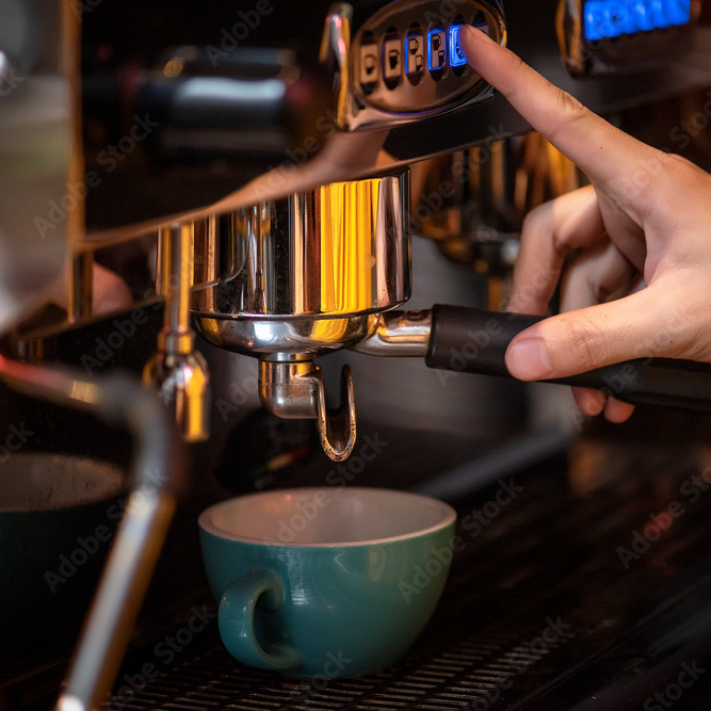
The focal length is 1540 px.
The teal ceramic cup located at (326, 577) — how wide is it in reality? (in centimeters) A rough figure will do. Format: JSON
=> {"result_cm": 8}
Give the 3D distance separating the black portafilter handle located at (619, 381) and the teal ceramic cup located at (326, 577). (in centimeters) A rough figure will do. Format: JSON
=> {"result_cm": 12}
So how far away from us is the teal ceramic cup located at (326, 577) in this picture? (in centimeters) A rough figure will do. Format: JSON
=> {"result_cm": 52}
